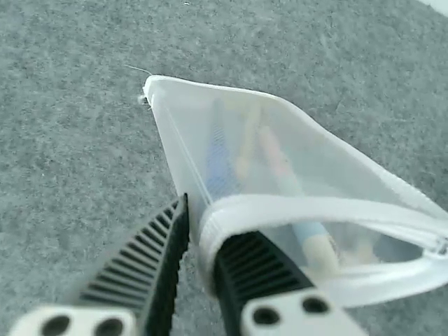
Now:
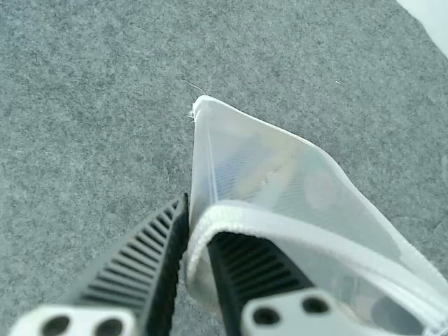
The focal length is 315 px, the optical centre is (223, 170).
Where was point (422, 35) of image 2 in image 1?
out of view
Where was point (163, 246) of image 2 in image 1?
on the gripper
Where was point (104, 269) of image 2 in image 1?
on the gripper
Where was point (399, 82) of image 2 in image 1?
out of view
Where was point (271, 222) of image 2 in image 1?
moved
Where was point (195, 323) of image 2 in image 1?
hidden
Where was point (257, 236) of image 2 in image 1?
moved
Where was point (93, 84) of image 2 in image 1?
out of view
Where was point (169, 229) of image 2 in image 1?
on the gripper
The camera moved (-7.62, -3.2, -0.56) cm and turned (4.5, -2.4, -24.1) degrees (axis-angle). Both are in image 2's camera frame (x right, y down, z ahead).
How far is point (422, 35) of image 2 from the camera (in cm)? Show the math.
Match in image 1: out of view, so can't triangulate
Estimated depth ≈ 33.2 cm
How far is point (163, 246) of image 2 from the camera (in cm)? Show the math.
Match in image 1: it moves with the camera, so can't triangulate
Estimated depth ≈ 9.8 cm
